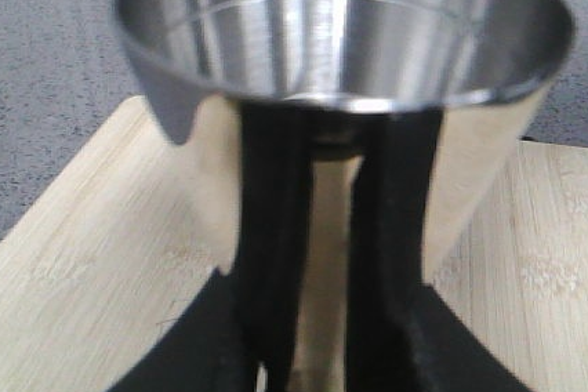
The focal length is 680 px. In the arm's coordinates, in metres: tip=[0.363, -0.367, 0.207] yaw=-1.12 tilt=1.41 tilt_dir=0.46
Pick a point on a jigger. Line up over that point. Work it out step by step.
Jigger: pixel (337, 54)
Going straight down, the gripper lands at: (316, 290)
Offset right in the image ≈ 0.004 m
Offset up in the image ≈ 0.005 m
Image right, in the arm's axes = (cos(yaw), sin(yaw)) = (cos(-1.12), sin(-1.12)) = (0.436, -0.900)
Image up, in the arm's axes = (-sin(yaw), cos(yaw)) = (0.900, 0.436)
Move = offset right × image right + offset up × image up = 0.004 × (0.436, -0.900) + 0.005 × (0.900, 0.436) = (0.006, -0.001) m
New position = tip + move = (0.363, -0.367) + (0.006, -0.001) = (0.369, -0.368) m
Length of the move = √(0.006² + (-0.001)²) = 0.006 m
Lined up before moving (within 0.02 m)? 0.006 < 0.02, so yes
